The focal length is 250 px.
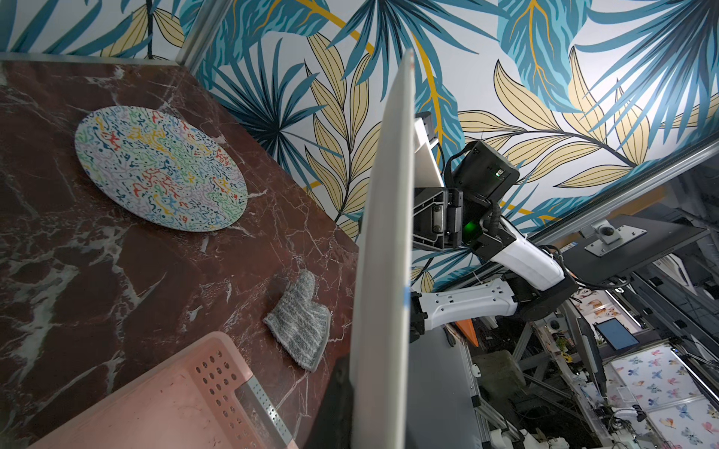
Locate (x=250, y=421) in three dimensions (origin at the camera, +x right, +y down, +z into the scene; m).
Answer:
(-0.124, 0.213, 0.289)

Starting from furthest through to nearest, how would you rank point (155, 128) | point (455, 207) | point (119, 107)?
point (155, 128)
point (119, 107)
point (455, 207)

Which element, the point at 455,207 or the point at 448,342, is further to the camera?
the point at 448,342

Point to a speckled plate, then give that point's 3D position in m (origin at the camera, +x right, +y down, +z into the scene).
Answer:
[159,167], at (-0.339, -0.090, 0.429)

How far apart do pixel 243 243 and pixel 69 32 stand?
0.429 meters

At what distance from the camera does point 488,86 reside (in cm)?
60.9

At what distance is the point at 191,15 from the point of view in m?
0.594

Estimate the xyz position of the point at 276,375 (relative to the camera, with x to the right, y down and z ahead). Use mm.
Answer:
(-130, 224, 395)

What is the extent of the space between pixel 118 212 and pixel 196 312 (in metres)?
0.169

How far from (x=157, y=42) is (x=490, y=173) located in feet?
2.447

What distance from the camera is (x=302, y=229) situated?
646 mm

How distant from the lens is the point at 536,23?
542mm

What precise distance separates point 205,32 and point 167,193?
460mm

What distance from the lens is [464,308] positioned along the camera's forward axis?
52.9 centimetres

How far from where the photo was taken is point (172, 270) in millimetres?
363

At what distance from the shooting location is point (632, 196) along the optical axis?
66.1cm

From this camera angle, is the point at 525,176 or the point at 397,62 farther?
the point at 525,176

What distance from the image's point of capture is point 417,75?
2.032 ft
